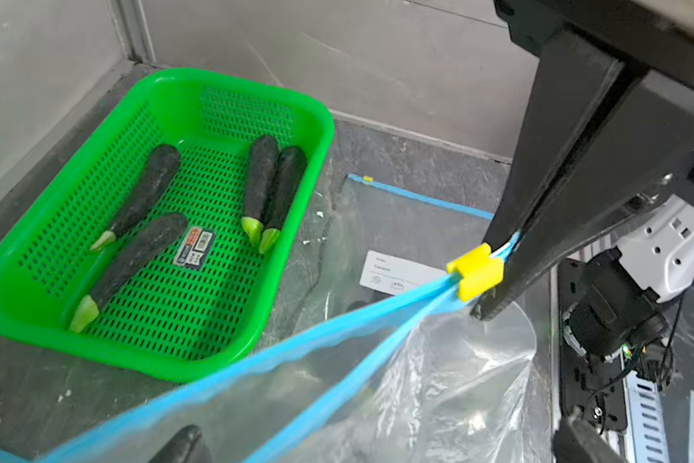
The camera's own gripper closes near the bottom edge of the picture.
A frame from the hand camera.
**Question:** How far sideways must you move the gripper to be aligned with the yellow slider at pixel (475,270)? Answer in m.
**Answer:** Compared with the fingertips, the yellow slider at pixel (475,270) sits off to the side by 0.026 m to the right.

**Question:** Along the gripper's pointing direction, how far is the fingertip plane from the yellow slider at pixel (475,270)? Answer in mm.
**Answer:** Projected onto the approach axis, the distance from the fingertips to the yellow slider at pixel (475,270) comes to 45 mm.

